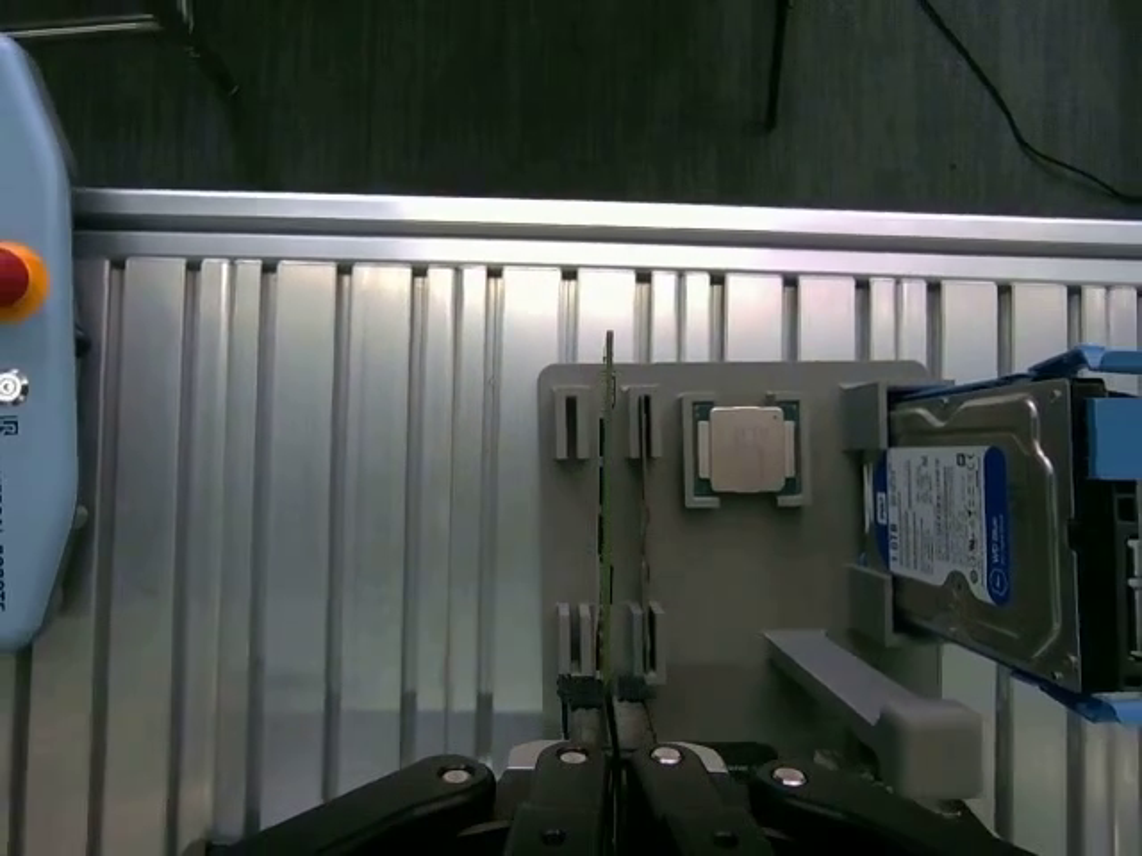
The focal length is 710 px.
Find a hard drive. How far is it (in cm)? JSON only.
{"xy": [1005, 544], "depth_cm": 25.3}
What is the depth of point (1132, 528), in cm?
22.4
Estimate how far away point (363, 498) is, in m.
0.37
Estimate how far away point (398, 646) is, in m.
0.36
